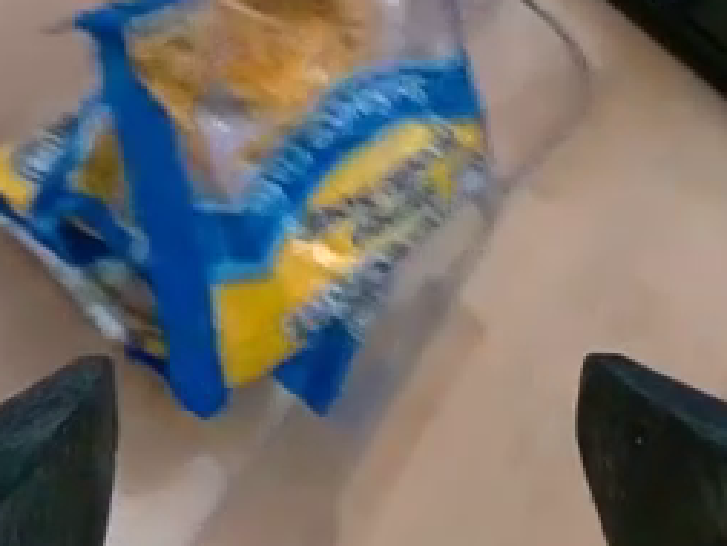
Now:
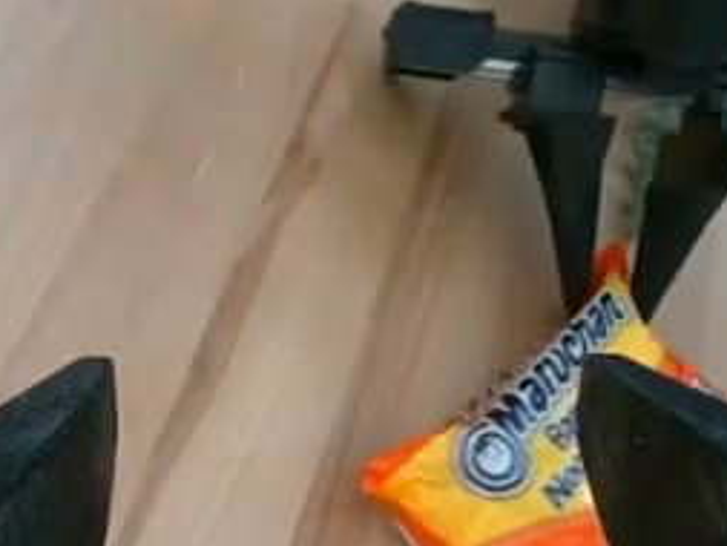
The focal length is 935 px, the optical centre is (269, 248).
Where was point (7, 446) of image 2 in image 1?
on the gripper
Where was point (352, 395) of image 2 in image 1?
out of view
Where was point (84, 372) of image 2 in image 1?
on the gripper
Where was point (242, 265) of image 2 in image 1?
out of view
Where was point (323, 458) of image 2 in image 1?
out of view
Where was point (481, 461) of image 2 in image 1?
out of view
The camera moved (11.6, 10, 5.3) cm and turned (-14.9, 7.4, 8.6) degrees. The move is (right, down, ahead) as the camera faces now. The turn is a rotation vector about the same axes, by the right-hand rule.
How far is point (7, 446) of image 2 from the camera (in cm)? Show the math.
Same point in image 1: it moves with the camera, so can't triangulate
Depth ≈ 8.1 cm
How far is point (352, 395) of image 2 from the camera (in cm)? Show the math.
Same point in image 1: out of view, so can't triangulate
Depth ≈ 28.7 cm
